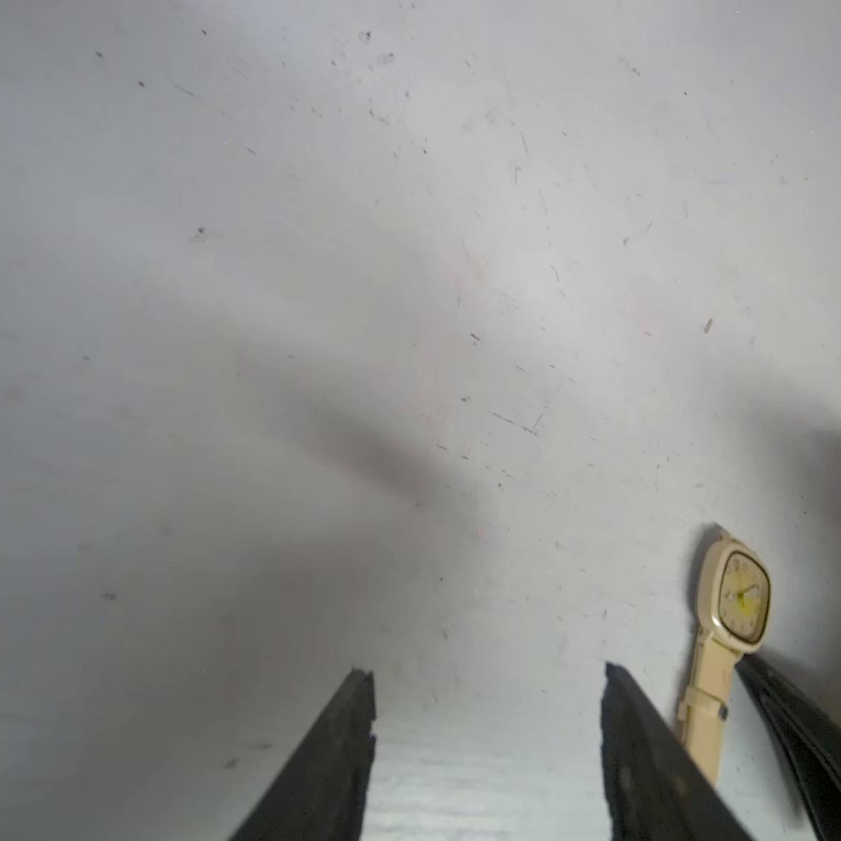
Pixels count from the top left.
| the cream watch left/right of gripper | right |
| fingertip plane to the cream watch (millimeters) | 67 |
